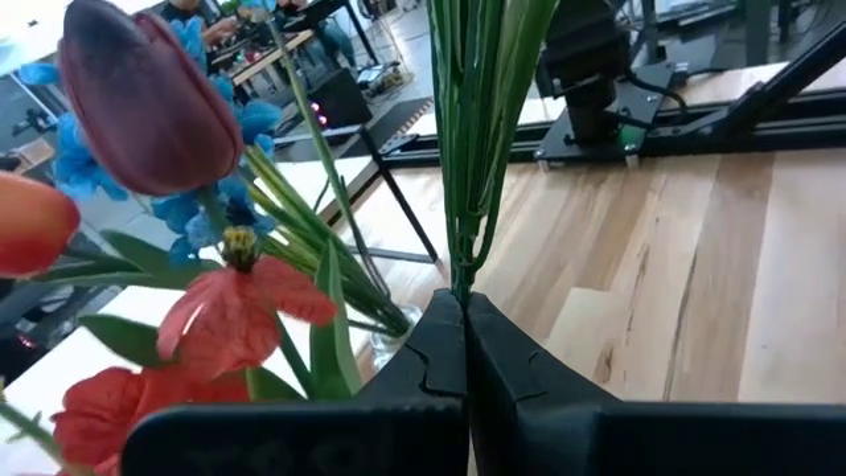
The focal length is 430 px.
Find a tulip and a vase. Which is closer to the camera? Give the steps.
Tulip: at (40, 216), depth ≈ 14.6 cm
Vase: at (384, 344), depth ≈ 25.3 cm
Comparison: 14.6 < 25.3
Answer: tulip
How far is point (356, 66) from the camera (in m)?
4.214
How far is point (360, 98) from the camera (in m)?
3.476
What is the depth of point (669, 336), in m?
0.318
